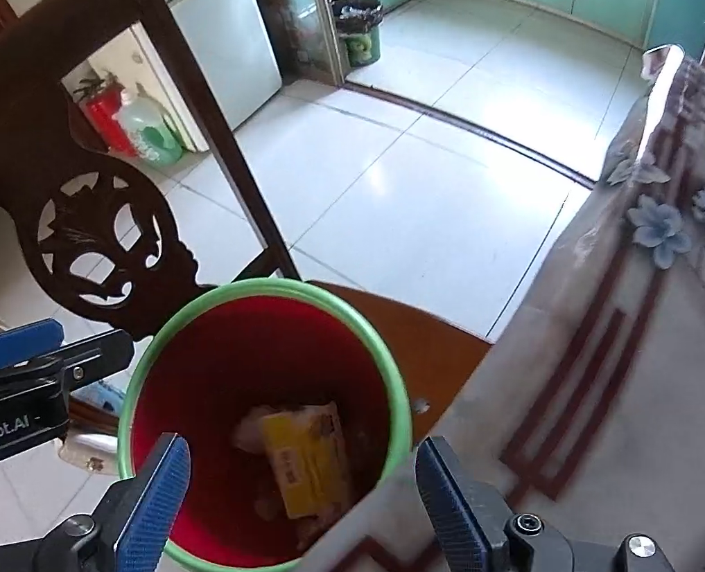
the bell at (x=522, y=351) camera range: No bell visible.
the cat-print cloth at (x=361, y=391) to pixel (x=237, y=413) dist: No cat-print cloth in this image.
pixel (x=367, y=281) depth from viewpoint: 113.9 cm.
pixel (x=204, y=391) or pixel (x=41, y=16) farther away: Pixel (x=204, y=391).
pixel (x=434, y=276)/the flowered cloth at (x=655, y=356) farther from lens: Pixel (x=434, y=276).
